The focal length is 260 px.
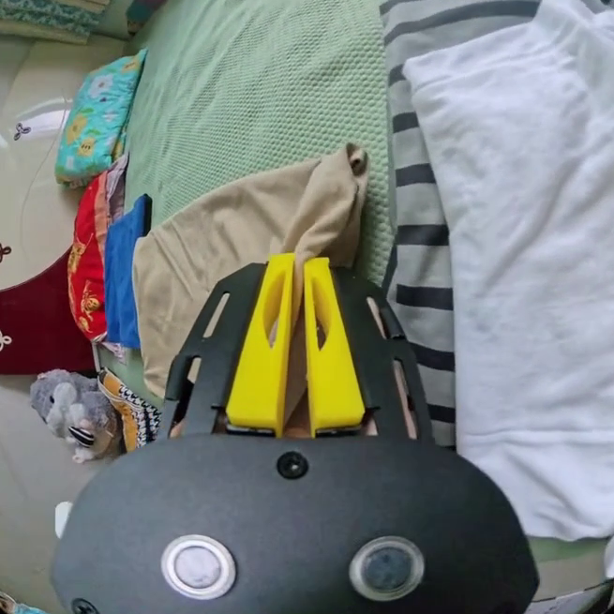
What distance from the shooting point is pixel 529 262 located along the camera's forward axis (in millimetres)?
82

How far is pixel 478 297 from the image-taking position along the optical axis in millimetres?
100

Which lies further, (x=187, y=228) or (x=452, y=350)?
(x=187, y=228)

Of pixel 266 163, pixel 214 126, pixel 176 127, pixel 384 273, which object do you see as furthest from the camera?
pixel 176 127

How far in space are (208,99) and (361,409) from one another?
0.417 meters

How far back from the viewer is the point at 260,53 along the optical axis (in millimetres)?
216

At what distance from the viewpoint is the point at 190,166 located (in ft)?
1.037

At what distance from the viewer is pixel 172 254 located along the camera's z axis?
337mm

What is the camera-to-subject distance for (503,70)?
2.42 inches

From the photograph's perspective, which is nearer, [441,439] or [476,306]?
[476,306]

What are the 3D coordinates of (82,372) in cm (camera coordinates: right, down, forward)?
(-84.5, 28.5, 76.6)

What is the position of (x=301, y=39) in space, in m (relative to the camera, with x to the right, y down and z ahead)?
(-0.005, -0.271, 0.177)

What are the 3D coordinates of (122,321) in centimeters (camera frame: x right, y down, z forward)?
(-38.8, 4.2, 47.4)

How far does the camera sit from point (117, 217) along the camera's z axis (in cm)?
58.1

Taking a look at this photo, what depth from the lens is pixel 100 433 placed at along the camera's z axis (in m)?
0.668

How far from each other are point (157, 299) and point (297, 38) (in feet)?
1.294

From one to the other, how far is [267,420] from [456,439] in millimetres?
126

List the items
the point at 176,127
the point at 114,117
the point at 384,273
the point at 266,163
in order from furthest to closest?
1. the point at 114,117
2. the point at 176,127
3. the point at 266,163
4. the point at 384,273

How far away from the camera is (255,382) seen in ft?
0.230

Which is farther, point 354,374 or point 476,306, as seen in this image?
point 476,306

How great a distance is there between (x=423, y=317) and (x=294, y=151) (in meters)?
0.178

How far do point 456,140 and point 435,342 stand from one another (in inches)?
3.92

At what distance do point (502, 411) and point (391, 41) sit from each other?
0.221 meters
